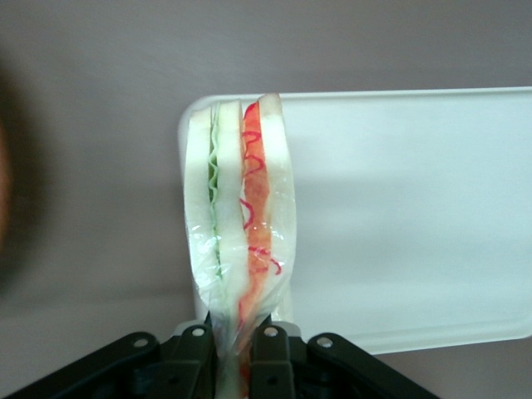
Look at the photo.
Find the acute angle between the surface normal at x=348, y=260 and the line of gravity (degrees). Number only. 0
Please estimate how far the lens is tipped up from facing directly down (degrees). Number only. 13
